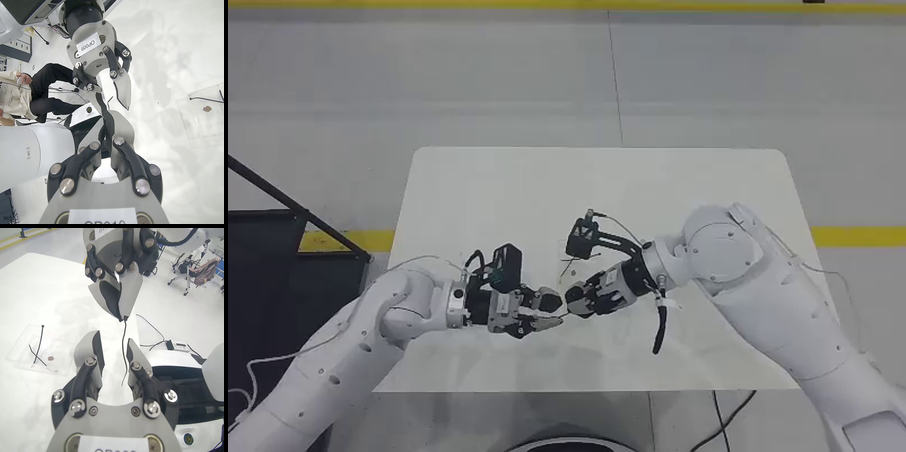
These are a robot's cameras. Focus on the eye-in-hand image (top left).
> Determine the additional camera distance of the surface at [44, 36] over the surface at [202, 24]. Tell me briefly.
Roughly 1.980 metres.
> Depth to the surface at [127, 147], please. Tell me briefly.
About 0.076 metres from the camera.
> Depth estimate for the surface at [174, 42], please. Answer in a sentence.
It's roughly 0.242 metres from the lens.
> The surface at [126, 87] vs the surface at [148, 120]: is the first one farther from the camera?
nope
> Camera distance of the surface at [42, 63]? Tell me briefly.
Somewhere near 2.145 metres.
> Give an estimate of the distance between the surface at [44, 36] and the surface at [202, 24]. Answer in a sentence.
That's roughly 3.066 metres.
